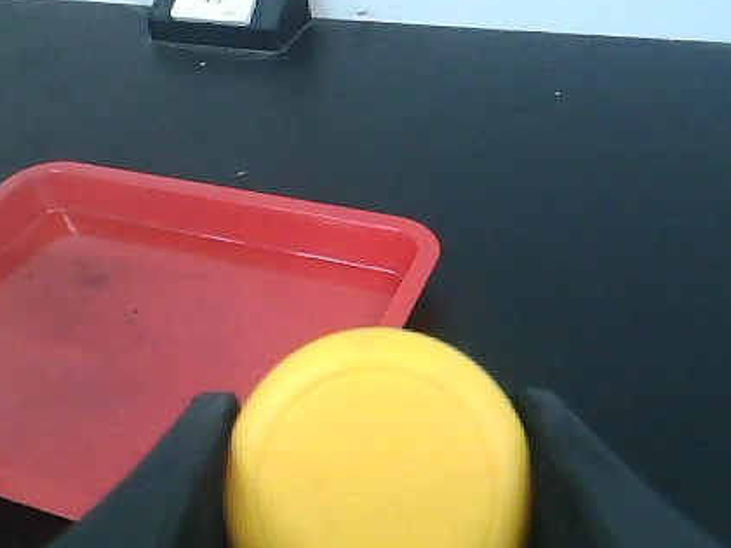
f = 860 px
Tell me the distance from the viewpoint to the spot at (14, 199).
Around 24.6 in.
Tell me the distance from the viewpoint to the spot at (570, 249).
Around 22.7 in.
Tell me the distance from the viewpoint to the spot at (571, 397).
Around 18.7 in.
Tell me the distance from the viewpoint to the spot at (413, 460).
Around 3.8 in.
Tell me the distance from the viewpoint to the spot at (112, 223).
Around 24.8 in.
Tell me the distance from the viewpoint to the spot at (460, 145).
Around 27.2 in.
